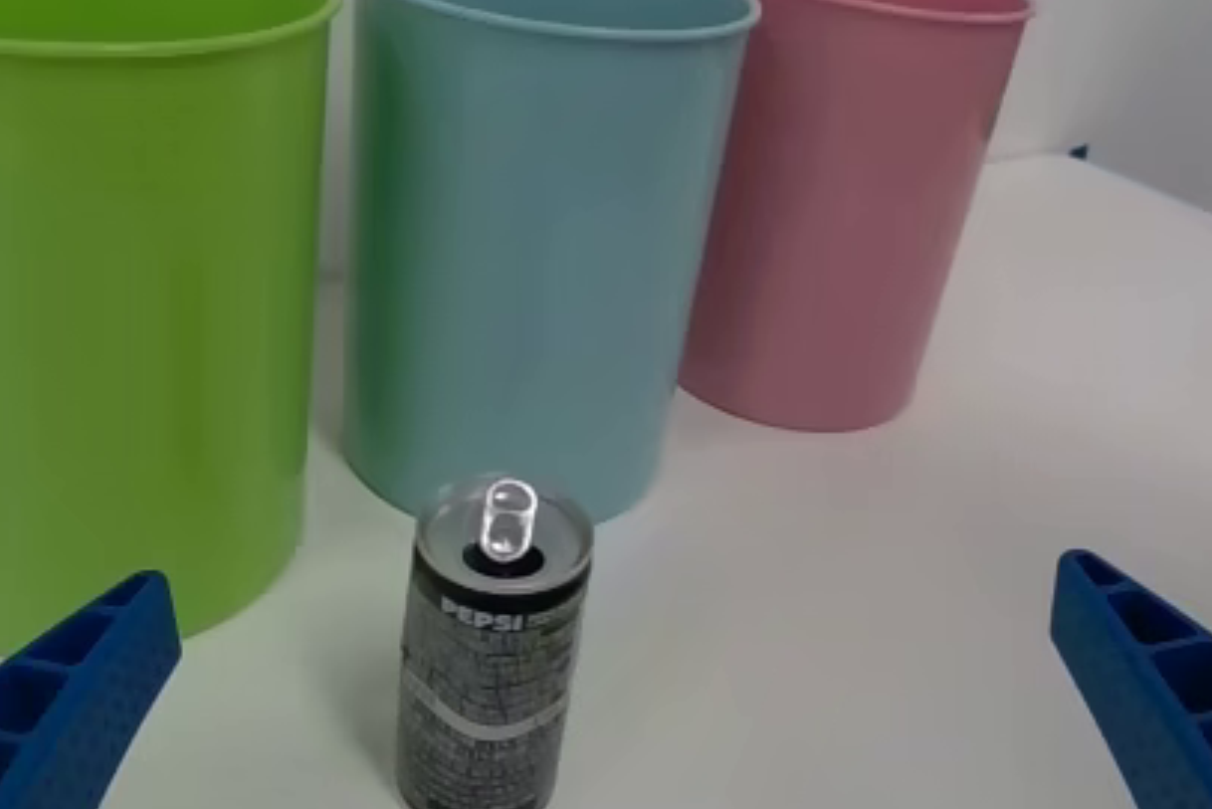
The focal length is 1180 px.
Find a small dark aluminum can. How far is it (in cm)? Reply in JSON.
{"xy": [497, 661], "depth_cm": 33.0}
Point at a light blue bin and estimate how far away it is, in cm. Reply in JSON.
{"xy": [538, 207], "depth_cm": 43.6}
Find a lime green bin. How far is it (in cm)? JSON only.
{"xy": [100, 264], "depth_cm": 34.5}
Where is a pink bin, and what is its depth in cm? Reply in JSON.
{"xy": [849, 168], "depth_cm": 54.6}
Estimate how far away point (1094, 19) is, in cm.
103.4
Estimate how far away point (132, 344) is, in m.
0.36
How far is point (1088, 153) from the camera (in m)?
1.13
